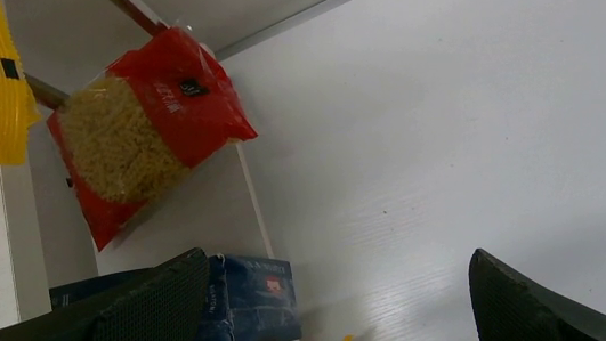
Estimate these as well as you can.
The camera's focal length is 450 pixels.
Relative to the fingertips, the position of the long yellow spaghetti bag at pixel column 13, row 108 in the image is higher.
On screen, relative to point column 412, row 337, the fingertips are higher.
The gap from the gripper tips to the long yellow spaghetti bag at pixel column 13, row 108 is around 6 inches.
